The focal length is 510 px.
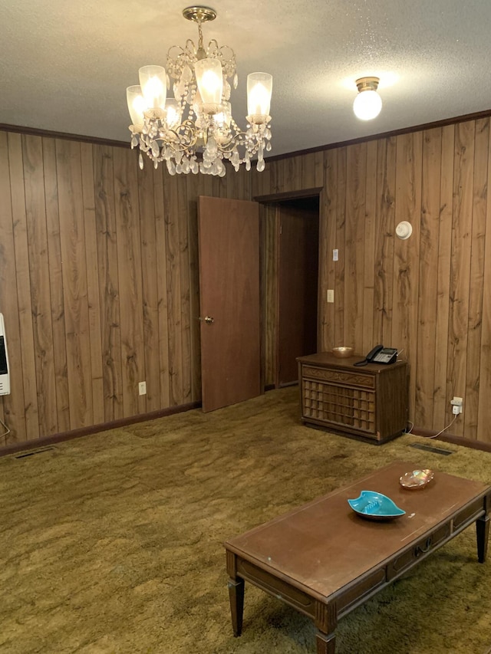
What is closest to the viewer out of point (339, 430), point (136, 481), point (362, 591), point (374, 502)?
point (362, 591)

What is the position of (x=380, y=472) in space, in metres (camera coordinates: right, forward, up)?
(0.65, 2.48, -0.71)

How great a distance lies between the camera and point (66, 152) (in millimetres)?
4059

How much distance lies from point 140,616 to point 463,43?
2.96 metres

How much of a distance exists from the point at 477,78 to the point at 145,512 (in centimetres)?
315

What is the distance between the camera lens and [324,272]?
4.86m

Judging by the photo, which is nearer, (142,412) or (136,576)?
(136,576)

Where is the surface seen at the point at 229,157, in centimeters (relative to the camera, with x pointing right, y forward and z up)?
(-8, 257, 85)

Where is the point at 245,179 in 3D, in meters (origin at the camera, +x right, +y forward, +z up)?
(0.00, 5.45, 1.56)

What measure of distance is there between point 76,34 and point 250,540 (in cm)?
229

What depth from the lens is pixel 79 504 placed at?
9.99ft

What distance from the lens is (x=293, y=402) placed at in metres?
5.29

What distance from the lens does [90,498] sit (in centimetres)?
312

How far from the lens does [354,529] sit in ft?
6.35

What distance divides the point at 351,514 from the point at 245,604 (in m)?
0.59

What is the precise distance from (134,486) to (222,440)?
101cm

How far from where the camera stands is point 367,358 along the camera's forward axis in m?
4.24

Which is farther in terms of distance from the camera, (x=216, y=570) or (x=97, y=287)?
(x=97, y=287)

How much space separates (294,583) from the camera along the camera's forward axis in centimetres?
164

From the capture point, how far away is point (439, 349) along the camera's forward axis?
4.08m

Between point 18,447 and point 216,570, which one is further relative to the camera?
point 18,447

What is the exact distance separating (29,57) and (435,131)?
291cm

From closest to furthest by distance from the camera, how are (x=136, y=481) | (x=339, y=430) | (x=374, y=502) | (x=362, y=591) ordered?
(x=362, y=591), (x=374, y=502), (x=136, y=481), (x=339, y=430)
